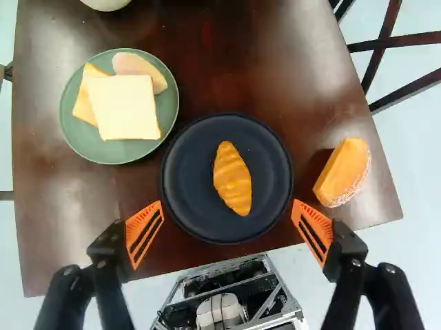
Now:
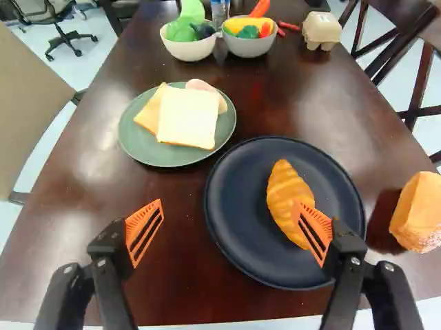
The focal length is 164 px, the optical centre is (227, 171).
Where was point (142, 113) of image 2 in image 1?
[78, 106]
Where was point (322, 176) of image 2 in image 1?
[263, 149]
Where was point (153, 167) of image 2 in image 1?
[109, 164]
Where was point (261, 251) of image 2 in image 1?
[212, 221]
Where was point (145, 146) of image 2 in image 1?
[95, 142]
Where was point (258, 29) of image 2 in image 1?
out of view
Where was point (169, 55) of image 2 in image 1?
[85, 6]
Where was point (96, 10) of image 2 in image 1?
out of view
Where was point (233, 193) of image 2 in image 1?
[186, 178]
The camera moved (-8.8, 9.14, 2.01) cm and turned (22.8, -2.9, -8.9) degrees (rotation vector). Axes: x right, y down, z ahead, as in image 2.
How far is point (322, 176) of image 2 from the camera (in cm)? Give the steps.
Same point in image 1: (263, 149)
Lens distortion: small
Without the rotation = (263, 149) rotated by (-22.8, 2.9, 8.9) degrees = (271, 222)
Shift in x = 271 - 322 = -51 px
Pixels from centre = 271 - 227 = 44 px
Depth = (focal length · move right - pixels from centre · move ahead) / shift = (164 · (-8.8) - 44 · 2.01) / (-51) = (-1443.2 - 88.44) / (-51) = -1531.64 / (-51) = 30.0 cm
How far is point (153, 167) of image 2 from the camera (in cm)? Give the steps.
Same point in image 1: (109, 164)
Lens distortion: small
Without the rotation = (109, 164) rotated by (-22.8, 2.9, 8.9) degrees = (114, 212)
Shift in y = 212 - 167 = 45 px
Pixels from centre = 212 - 171 = 41 px
Depth = (focal length · move down - pixels from centre · move ahead) / shift = (164 · 9.14 - 41 · 2.01) / 45 = (1498.96 - 82.41) / 45 = 1416.55 / 45 = 31.5 cm
